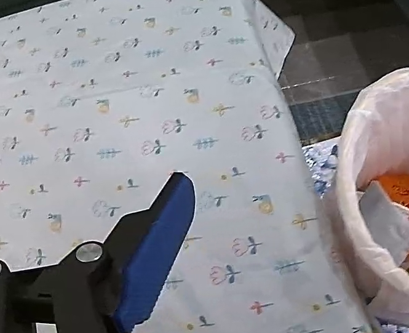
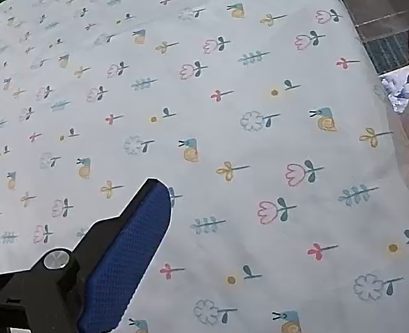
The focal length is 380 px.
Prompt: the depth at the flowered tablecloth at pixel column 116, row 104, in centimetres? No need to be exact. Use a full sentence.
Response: The flowered tablecloth at pixel column 116, row 104 sits about 32 cm away.

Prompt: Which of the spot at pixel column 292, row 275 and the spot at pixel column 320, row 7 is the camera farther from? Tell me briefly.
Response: I think the spot at pixel column 320, row 7.

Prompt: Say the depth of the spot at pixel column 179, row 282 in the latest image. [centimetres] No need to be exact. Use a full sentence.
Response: The camera is 24 cm from the spot at pixel column 179, row 282 in the latest image.

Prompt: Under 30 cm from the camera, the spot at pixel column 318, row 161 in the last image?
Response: Yes.

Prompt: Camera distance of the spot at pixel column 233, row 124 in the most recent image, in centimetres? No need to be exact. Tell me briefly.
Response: Around 27 cm.

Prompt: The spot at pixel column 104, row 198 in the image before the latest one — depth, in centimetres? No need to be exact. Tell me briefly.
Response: I'd estimate 34 cm.

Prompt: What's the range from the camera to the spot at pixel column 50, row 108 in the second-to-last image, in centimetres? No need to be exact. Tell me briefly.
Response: Roughly 40 cm from the viewpoint.

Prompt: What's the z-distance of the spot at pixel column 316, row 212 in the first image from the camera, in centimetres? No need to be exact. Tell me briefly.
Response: Around 31 cm.

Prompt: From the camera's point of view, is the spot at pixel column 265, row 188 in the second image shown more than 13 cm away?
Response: Yes.

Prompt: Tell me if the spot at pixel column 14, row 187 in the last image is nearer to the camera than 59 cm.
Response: Yes.

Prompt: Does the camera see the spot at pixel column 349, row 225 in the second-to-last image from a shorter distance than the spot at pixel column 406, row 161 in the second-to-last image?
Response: Yes.

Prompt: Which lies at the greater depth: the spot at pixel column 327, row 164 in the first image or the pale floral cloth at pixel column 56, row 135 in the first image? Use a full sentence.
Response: The spot at pixel column 327, row 164 in the first image lies farther out.

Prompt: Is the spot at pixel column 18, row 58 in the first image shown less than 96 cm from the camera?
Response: Yes.

